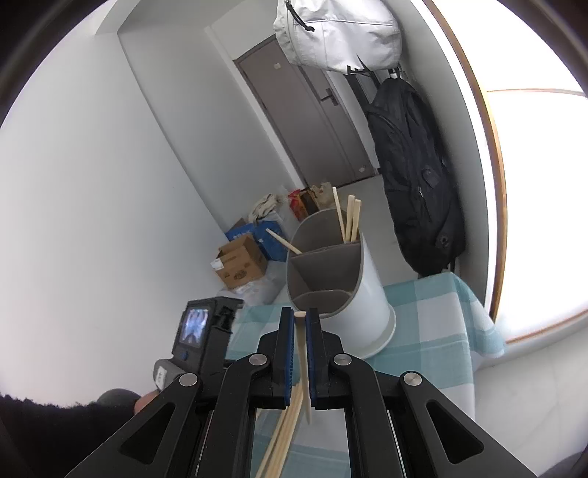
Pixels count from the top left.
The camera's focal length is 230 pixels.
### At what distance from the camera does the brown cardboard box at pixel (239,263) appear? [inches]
About 50.0 in.

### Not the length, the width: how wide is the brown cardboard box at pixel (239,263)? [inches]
About 11.6 in.

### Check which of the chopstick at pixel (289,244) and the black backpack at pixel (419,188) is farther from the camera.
The black backpack.

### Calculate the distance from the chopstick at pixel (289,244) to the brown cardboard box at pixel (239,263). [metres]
About 1.017 m.

